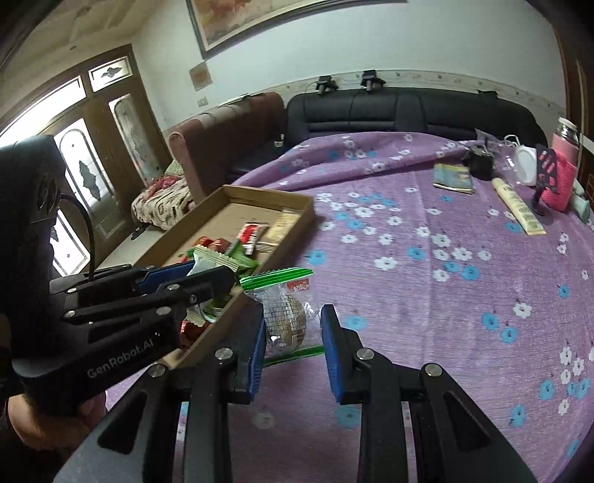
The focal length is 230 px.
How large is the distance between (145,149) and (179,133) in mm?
2118

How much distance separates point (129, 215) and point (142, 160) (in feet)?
2.547

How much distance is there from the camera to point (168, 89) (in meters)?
2.005

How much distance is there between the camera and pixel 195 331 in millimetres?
216

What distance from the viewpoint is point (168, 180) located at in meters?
2.048

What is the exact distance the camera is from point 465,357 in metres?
0.148

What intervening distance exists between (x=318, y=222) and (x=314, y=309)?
0.774ft

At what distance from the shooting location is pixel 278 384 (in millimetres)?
181

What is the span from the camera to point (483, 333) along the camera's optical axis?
155 millimetres

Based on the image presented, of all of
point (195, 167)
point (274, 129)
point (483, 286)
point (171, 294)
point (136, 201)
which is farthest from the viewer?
point (136, 201)

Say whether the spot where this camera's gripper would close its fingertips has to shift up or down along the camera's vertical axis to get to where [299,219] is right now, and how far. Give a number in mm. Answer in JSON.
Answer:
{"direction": "up", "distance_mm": 79}

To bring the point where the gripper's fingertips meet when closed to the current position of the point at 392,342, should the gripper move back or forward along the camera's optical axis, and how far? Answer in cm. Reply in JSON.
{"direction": "forward", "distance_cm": 5.6}

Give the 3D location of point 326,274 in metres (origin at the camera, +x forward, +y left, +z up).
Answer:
(0.267, -0.037, -0.027)

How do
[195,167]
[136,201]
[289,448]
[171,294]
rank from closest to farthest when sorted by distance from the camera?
[171,294] < [289,448] < [195,167] < [136,201]

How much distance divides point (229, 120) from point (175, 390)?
1.525 meters

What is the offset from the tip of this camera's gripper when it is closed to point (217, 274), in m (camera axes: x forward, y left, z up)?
(0.011, 0.050, 0.022)

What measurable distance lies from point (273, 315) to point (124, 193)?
3239 mm

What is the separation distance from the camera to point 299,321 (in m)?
0.114

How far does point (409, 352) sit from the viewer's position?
173mm

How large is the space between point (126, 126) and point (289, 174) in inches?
121.86

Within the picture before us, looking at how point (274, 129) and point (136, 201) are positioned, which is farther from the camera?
point (136, 201)

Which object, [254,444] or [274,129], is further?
[274,129]

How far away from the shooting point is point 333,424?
0.143 metres

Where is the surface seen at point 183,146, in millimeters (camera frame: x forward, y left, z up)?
(1101, 635, 596)

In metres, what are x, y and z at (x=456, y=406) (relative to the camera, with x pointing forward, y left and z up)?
(0.046, -0.052, -0.049)

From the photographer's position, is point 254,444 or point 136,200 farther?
point 136,200

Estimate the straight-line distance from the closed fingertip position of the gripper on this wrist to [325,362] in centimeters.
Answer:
9.2
